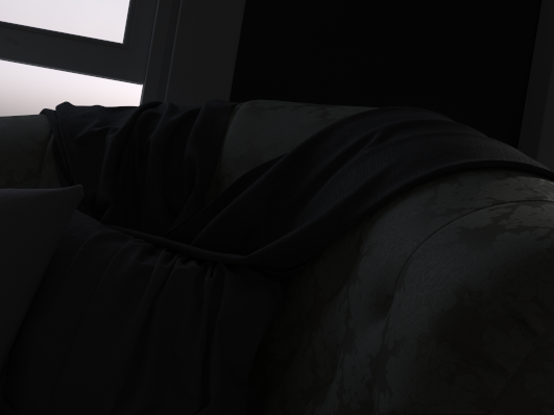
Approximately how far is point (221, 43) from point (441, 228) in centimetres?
139

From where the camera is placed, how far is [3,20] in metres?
2.56

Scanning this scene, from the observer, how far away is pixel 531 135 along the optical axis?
9.35ft

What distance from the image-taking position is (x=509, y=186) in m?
1.42

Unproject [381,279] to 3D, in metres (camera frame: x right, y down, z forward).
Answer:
(0.15, 0.11, 1.40)

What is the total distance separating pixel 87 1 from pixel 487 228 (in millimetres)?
1697

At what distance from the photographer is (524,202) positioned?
1345 mm

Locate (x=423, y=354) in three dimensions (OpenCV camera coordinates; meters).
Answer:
(0.18, 0.18, 1.17)

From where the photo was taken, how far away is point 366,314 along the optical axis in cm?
141

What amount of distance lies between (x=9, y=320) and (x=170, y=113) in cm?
63

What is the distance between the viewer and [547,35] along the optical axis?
112 inches

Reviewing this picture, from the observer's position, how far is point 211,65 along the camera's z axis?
258cm

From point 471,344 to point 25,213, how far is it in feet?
2.77

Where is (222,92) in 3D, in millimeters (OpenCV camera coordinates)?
(-153, -324, 2588)

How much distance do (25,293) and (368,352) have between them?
0.65 m

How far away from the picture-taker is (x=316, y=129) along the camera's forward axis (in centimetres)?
182

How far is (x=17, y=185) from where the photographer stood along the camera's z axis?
1932 millimetres
